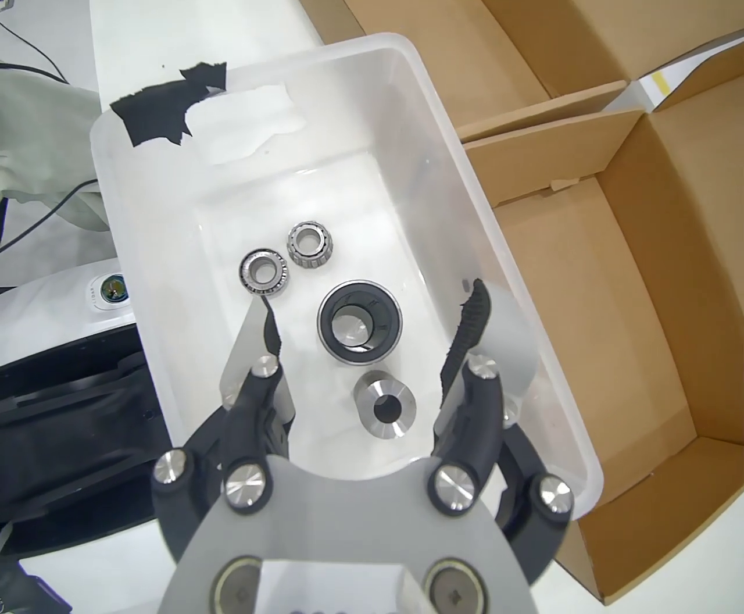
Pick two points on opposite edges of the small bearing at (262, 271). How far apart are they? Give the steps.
Physical size ≈ 3.7 cm
Opposite edges: (240, 266), (287, 277)
Apparent size = √((287 - 240)² + (277 - 266)²) = 48 px
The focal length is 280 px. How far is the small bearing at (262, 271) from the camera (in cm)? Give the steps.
Depth = focal length × physical size / apparent size = 280 × 3.7 / 48 = 21.6 cm
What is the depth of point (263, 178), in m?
0.24
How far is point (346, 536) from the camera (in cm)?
5.1
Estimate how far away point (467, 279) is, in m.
0.18
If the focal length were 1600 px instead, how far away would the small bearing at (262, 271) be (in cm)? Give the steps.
Depth = focal length × physical size / apparent size = 1600 × 3.7 / 48 = 123.3 cm
